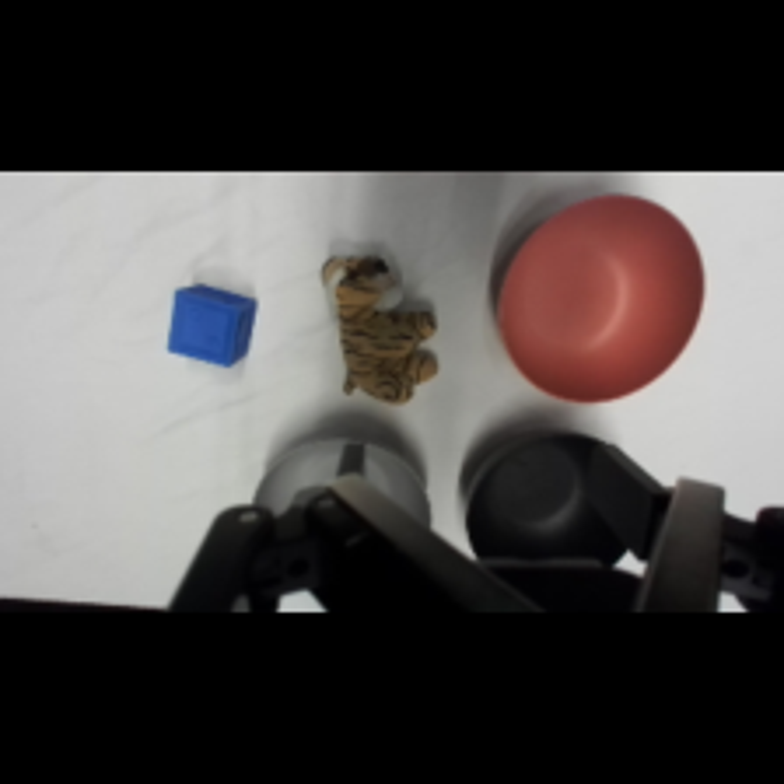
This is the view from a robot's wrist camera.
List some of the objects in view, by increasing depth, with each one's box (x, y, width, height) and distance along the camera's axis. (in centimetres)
tiger plush toy: [322, 259, 116, 147], 36.1 cm
blue cube: [168, 287, 88, 81], 37.2 cm
red bowl: [500, 196, 204, 206], 41.4 cm

